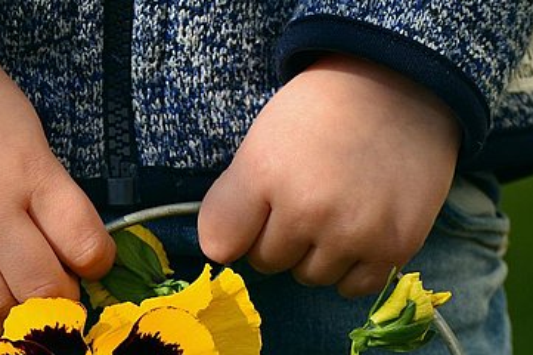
The 3D distance between the jacket sleeve cuff at 393,58 and the bucket handle at 177,210 comes to 8.5cm.
